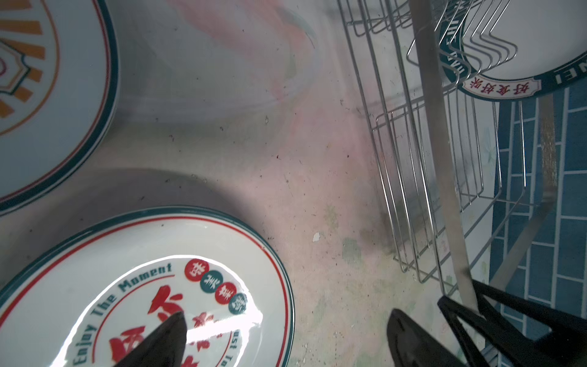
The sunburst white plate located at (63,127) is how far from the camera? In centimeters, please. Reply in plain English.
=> Looking through the camera, the sunburst white plate located at (63,127) is about 11.5 cm away.
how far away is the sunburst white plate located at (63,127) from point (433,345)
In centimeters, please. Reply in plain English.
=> The straight-line distance between point (433,345) and the sunburst white plate located at (63,127) is 20.0 cm.
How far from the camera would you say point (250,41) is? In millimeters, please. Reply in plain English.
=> Measured from the camera, point (250,41) is 200 mm away.
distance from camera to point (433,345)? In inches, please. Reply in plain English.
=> The z-distance from the camera to point (433,345) is 2.8 in.
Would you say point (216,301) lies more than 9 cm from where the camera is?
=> Yes
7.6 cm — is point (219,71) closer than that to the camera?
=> No
